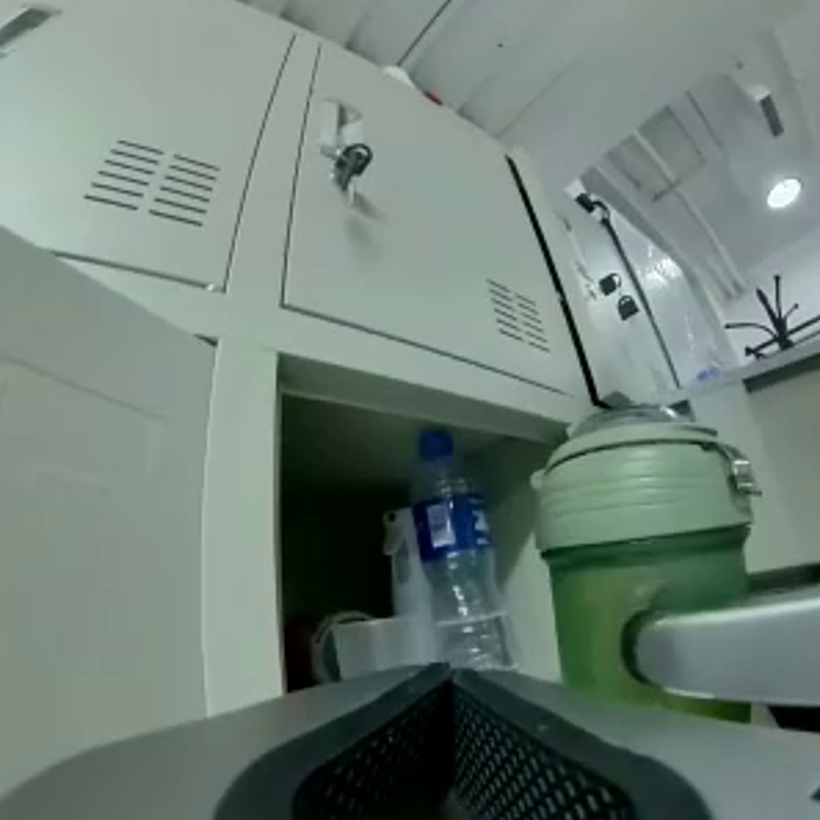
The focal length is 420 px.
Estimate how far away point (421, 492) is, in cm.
34.9
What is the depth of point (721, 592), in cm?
12.4
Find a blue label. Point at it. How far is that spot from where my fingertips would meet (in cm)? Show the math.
Where the fingertips would meet: pixel (483, 648), depth ≈ 11.0 cm
Blue label: pixel (448, 525), depth ≈ 32.8 cm
Forward = object depth − fingertip depth = 32.8 − 11.0 = 21.8 cm
Right of the fingertips ≈ -1.3 cm
Down from the fingertips ≈ 0.2 cm
Total distance = √(forward² + right² + down²) = √(21.8² + (-1.3)² + 0.2²) = 21.8 cm
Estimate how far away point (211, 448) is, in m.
0.162
